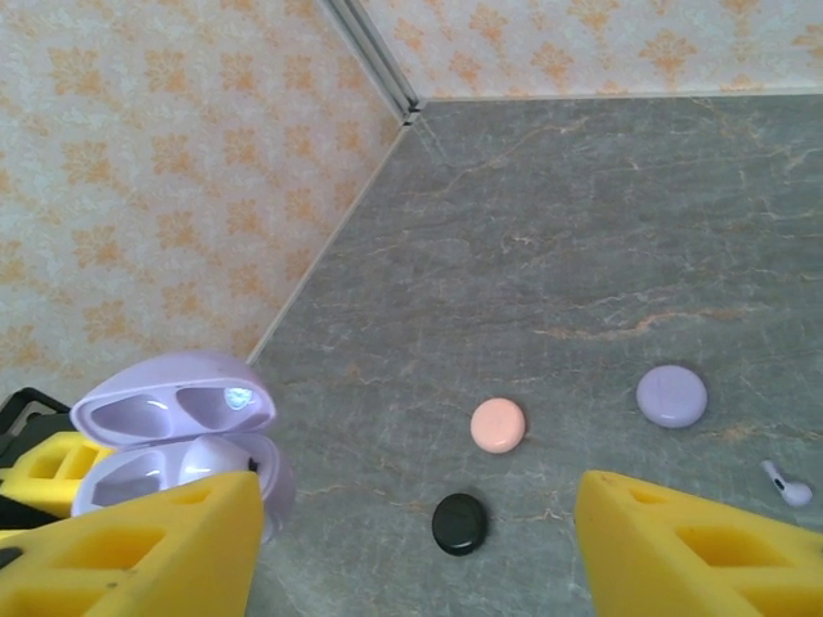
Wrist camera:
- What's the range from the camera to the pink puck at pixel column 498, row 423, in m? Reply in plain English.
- About 0.443 m.
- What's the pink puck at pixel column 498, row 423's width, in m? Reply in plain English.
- Best guess: 0.051 m.
